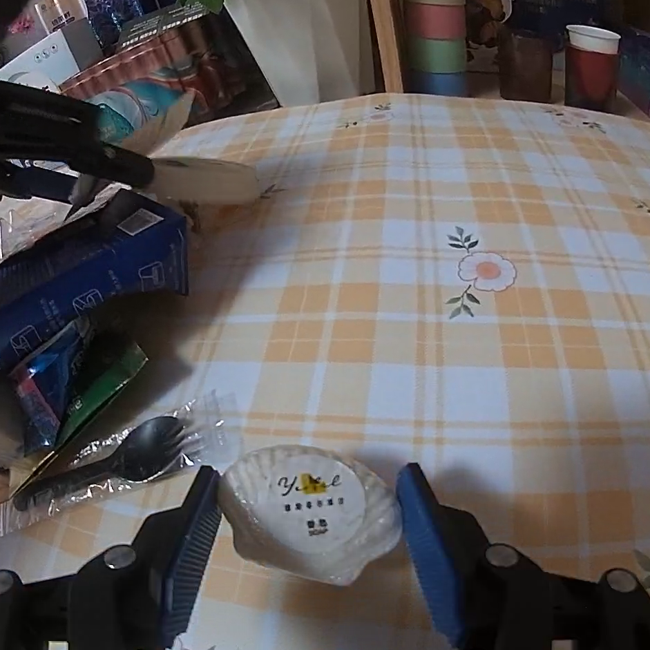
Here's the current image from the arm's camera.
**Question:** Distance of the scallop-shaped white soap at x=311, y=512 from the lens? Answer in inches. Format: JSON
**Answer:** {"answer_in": 4.2}

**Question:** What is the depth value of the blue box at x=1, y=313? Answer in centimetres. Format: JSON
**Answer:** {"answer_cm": 15.2}

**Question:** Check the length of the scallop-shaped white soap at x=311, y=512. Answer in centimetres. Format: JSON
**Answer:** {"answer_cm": 5.1}

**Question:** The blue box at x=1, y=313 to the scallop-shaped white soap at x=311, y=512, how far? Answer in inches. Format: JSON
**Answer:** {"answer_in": 6.2}

